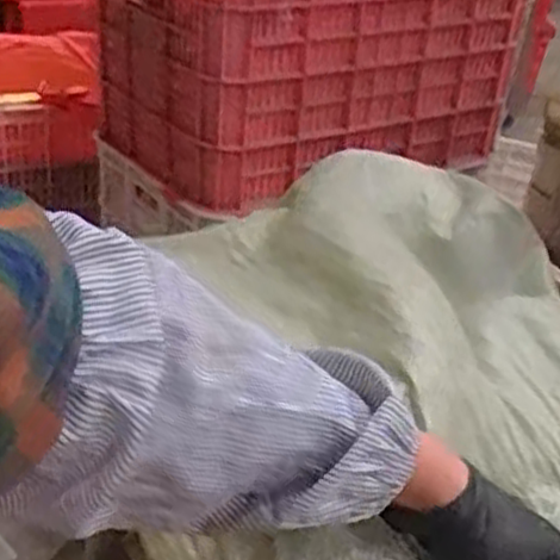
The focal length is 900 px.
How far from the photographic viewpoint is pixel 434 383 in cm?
59.2

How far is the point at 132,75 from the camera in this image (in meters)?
1.324

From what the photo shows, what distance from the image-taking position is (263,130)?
121.9cm

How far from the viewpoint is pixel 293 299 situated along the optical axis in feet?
2.392

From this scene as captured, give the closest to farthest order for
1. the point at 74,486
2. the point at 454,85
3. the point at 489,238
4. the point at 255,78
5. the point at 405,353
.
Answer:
the point at 74,486 → the point at 405,353 → the point at 489,238 → the point at 255,78 → the point at 454,85

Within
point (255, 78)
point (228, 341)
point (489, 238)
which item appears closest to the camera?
point (228, 341)

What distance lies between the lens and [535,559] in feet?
1.620

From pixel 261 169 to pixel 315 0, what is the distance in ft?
0.773

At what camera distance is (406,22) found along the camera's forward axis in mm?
1305

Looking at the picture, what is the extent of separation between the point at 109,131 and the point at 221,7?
15.18 inches

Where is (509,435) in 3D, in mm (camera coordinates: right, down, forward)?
(163, 110, 639)

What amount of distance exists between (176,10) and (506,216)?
534mm

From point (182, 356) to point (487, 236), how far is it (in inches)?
21.97

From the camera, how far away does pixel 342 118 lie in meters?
1.294

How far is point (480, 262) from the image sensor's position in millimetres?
891

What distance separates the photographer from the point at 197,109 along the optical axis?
1223mm

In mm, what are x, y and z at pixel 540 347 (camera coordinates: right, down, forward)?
(212, 55, 740)

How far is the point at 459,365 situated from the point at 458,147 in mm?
913

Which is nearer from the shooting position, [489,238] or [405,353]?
[405,353]

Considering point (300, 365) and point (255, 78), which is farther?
point (255, 78)

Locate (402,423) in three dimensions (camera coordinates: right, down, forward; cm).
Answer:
(6.2, 7.3, 45.7)

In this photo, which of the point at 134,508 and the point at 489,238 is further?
the point at 489,238

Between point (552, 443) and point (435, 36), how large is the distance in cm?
82.8
